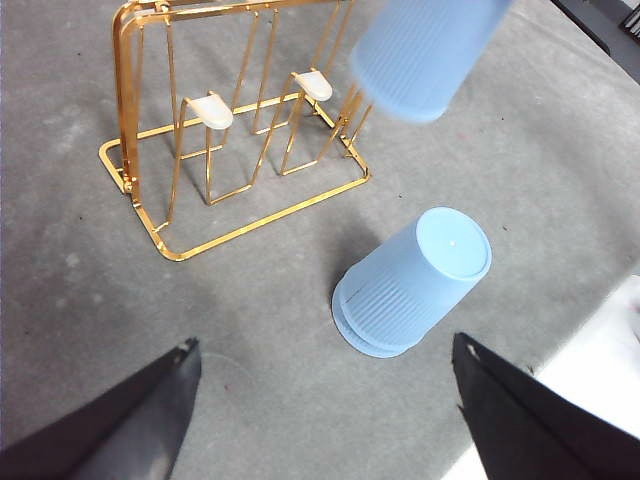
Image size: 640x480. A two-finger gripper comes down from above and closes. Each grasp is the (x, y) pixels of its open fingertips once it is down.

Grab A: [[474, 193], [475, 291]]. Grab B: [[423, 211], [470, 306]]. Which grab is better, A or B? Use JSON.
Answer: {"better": "B", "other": "slips"}

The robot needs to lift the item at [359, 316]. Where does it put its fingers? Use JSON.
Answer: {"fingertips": [[392, 216], [476, 305]]}

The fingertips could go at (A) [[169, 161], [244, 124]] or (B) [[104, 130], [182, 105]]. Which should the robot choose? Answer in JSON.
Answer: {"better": "A", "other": "slips"}

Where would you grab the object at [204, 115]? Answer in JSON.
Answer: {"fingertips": [[166, 148], [235, 121]]}

